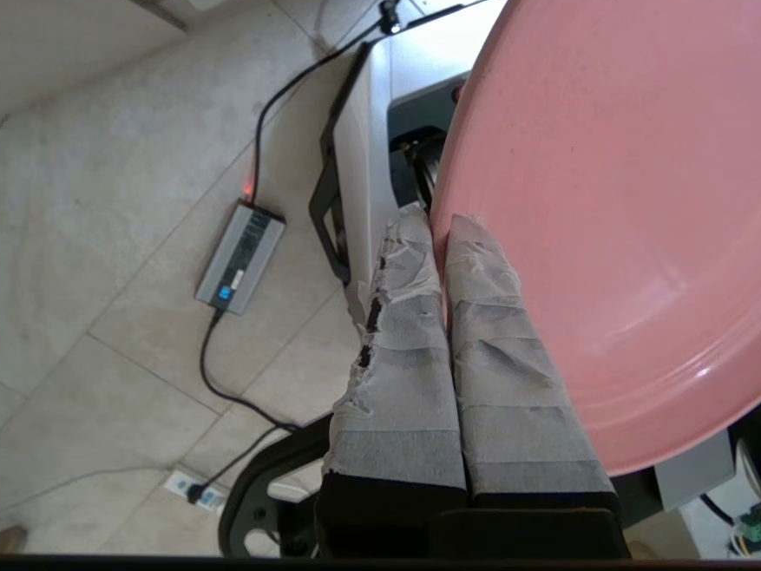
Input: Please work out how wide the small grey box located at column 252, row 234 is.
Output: roughly 9.8cm
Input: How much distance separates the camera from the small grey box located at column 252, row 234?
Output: Depth: 107.4cm.
